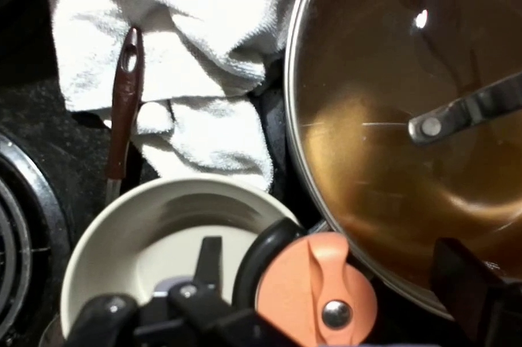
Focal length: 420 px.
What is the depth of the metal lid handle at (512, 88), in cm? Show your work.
Real size ≈ 1.4 cm
Endpoints: (507, 76), (521, 108)
Size in the image = √((521 − 507)² + (108 − 76)²) = 35 px
Depth = focal length × real size / size in the image = 420 × 1.4 / 35 = 16.8 cm
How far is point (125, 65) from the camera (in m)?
0.276
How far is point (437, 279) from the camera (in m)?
0.156
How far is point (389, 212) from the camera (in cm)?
29.2
